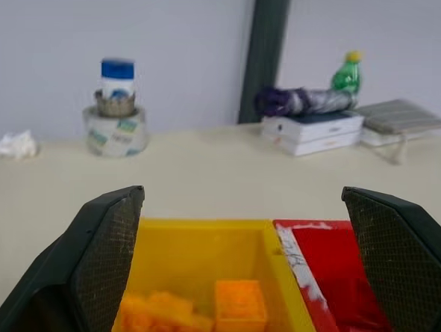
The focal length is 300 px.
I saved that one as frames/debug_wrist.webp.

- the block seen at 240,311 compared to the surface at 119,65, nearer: the block seen at 240,311
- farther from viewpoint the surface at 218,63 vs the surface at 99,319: the surface at 218,63
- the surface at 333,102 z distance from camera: 21.9 inches
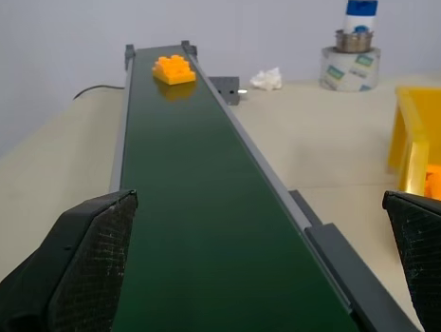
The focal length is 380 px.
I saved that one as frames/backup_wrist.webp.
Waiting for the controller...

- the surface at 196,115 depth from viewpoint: 12.6 inches
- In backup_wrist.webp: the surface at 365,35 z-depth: 22.6 inches
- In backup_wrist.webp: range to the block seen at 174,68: 17.6 inches
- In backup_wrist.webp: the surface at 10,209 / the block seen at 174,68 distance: 9.1 inches
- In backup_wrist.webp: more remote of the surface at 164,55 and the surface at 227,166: the surface at 164,55
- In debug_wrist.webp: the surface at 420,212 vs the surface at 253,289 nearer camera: the surface at 420,212
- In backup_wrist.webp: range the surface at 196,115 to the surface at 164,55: 12.4 inches
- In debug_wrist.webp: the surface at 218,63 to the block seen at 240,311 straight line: 28.9 inches
